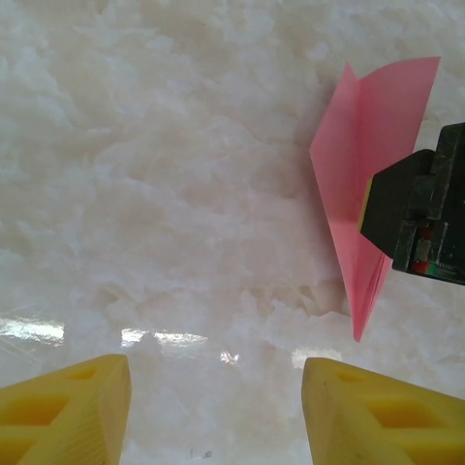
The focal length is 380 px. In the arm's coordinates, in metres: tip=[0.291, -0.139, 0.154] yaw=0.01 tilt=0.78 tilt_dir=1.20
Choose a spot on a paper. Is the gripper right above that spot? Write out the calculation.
Paper: at (368, 131)
Where the gripper would land: (133, 350)
Offset right in the picture ≈ 0.167 m
Offset up in the picture ≈ 0.162 m
Picture right, in the arm's axes = (cos(yaw), sin(yaw)) = (cos(0.01), sin(0.01)) = (1.000, 0.010)
Picture up, in the arm's axes = (-sin(yaw), cos(yaw)) = (-0.010, 1.000)
Move = offset right × picture right + offset up × picture up = 0.167 × (1.000, 0.010) + 0.162 × (-0.010, 1.000) = (0.165, 0.164) m
Goal = tip + move = (0.291, -0.139) + (0.165, 0.164) = (0.456, 0.025) m
Length of the move = √(0.165² + 0.164²) = 0.233 m
Lined up (within 0.02 m)? 0.233 ≥ 0.02, so no
